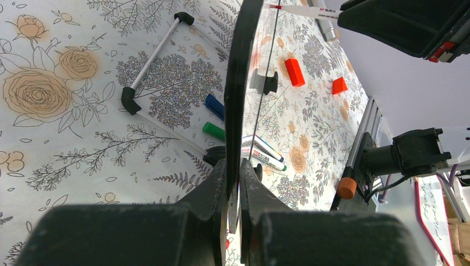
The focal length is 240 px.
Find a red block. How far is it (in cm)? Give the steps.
Pixel: (292, 66)
Edge pixels: (290, 59), (299, 85)
Size in the image = √((299 - 290)² + (85 - 59)²) = 28 px
True size ≈ 5.2 cm
Distance = focal length · true size / size in the image = 240 · 5.2 / 28 = 44.6 cm
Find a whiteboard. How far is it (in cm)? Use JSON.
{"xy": [429, 197], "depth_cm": 89.0}
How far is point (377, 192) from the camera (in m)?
0.510
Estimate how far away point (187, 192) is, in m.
0.234
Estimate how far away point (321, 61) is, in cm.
56.3
